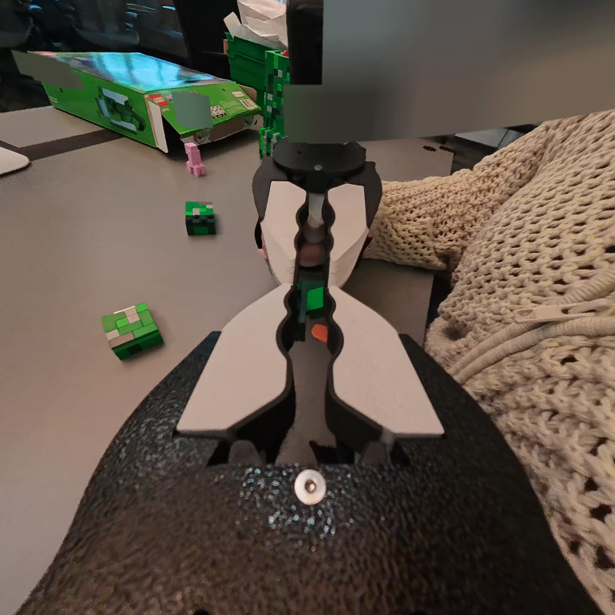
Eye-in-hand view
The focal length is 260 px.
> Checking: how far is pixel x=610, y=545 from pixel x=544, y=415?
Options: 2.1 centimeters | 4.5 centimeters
4.5 centimeters
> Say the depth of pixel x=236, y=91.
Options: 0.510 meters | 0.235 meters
0.510 meters
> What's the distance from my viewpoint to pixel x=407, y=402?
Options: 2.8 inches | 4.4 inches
2.8 inches
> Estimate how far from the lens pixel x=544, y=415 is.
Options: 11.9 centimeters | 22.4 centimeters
11.9 centimeters
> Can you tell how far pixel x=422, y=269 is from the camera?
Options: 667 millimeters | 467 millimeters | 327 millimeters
327 millimeters
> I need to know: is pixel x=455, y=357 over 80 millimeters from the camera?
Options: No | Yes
Yes
